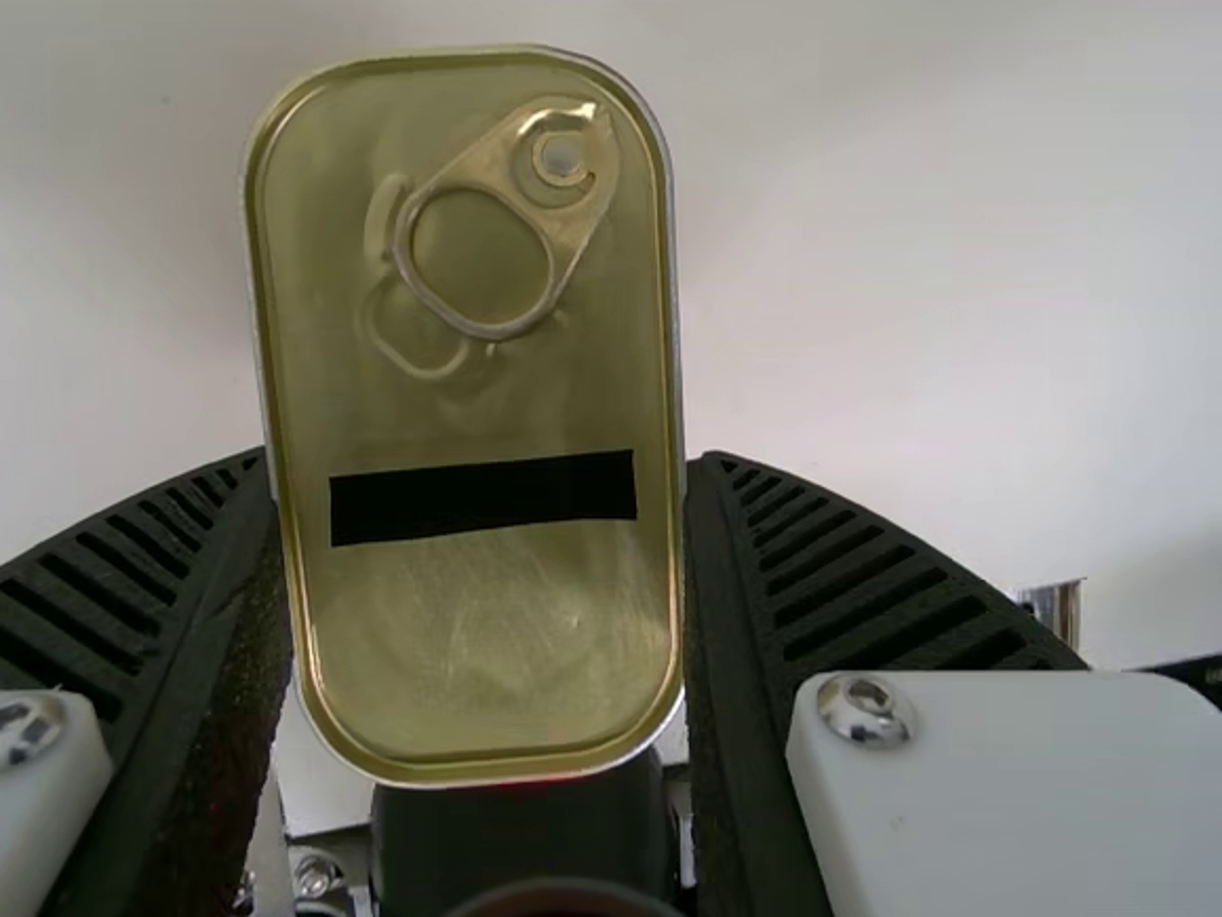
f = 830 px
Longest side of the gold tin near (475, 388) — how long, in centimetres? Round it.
10 centimetres
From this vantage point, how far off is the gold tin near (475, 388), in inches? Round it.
4 inches
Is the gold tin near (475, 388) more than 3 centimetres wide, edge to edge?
Yes
